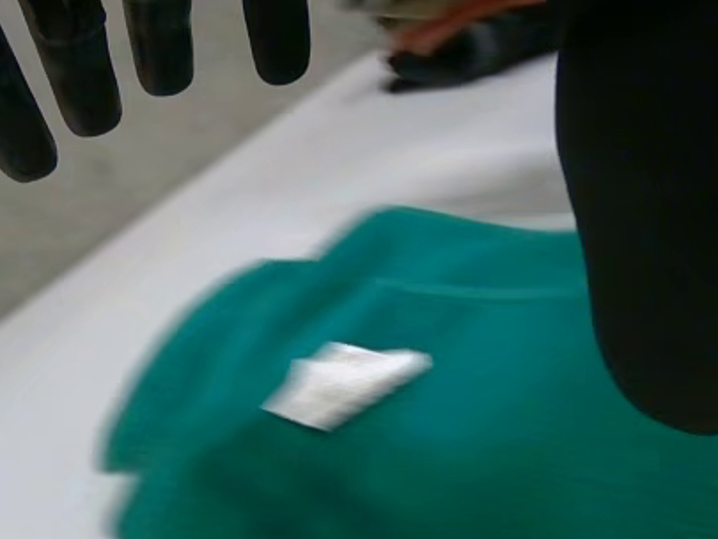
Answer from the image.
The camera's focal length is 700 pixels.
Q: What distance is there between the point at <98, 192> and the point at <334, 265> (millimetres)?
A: 507
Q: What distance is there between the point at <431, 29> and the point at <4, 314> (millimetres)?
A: 513
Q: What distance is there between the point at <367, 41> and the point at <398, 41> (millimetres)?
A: 329
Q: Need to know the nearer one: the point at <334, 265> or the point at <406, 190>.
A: point at <334, 265>
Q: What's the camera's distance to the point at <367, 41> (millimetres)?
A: 1034
